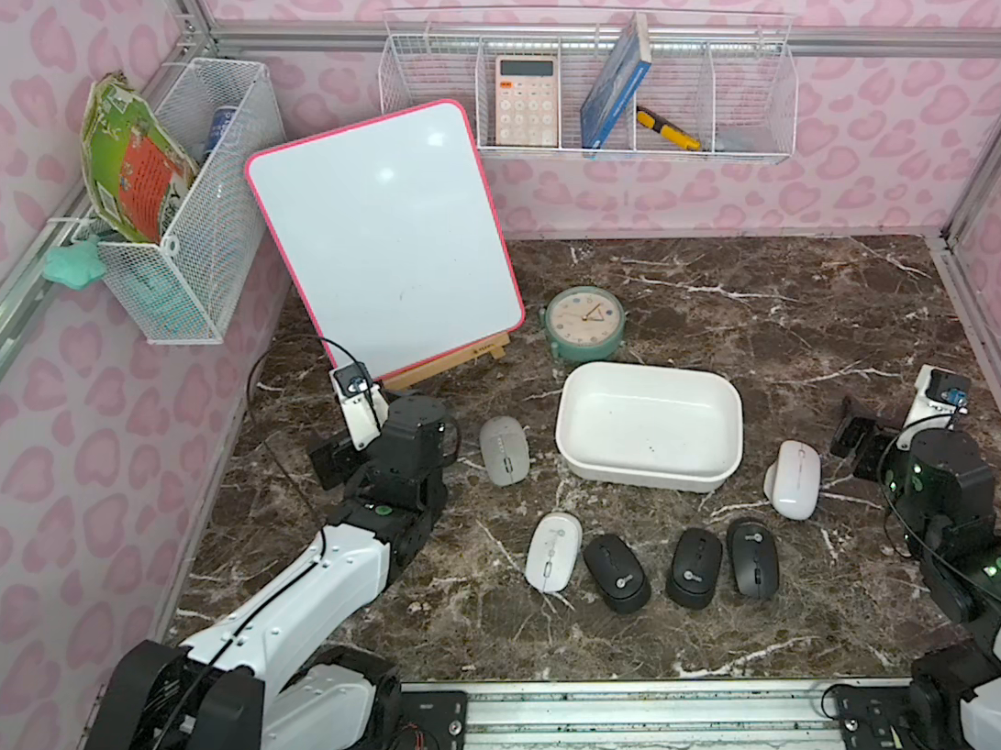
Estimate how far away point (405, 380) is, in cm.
98.4
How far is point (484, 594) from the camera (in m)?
0.846
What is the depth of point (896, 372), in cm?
105.0
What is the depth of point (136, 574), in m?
0.850
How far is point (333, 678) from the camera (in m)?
0.633
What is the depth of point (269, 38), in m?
0.965
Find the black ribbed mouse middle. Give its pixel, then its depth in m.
(753, 547), 0.855 m
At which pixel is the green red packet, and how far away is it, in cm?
(137, 172), 76.3 cm
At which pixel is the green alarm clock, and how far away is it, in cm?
(583, 323), 107.4 cm
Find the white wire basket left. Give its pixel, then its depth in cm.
(186, 286), 74.3 cm
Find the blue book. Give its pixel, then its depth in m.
(621, 81), 0.892 m
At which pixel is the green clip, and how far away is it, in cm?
(72, 268), 62.6 cm
